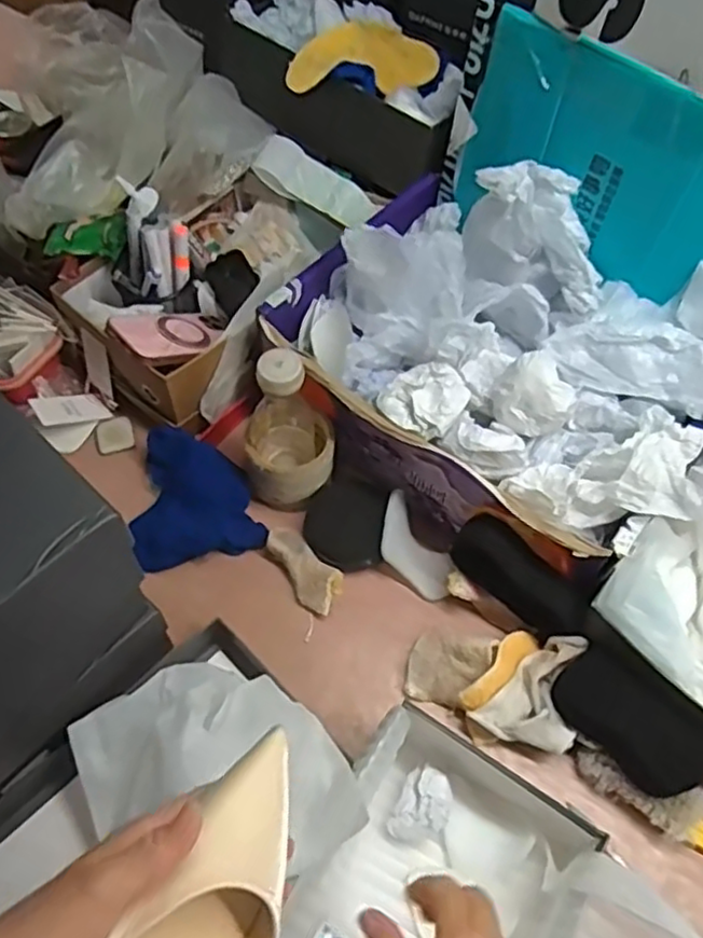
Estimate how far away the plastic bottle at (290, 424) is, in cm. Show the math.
Endpoints: (288, 348), (288, 510)
True size ≈ 15.5 cm
Size in the image = 510 - 348 = 162 px
Focal length ≈ 700 px
Distance = focal length · true size / size in the image = 700 · 15.5 / 162 = 67.0 cm
